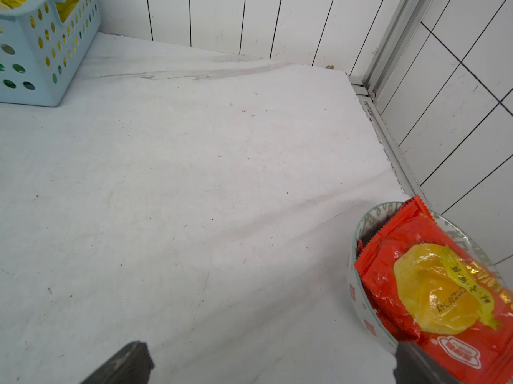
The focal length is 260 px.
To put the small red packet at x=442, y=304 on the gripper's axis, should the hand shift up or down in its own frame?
down
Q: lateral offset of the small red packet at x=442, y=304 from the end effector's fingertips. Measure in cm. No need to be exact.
11 cm to the right
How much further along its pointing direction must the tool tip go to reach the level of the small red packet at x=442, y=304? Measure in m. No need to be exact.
0.07 m
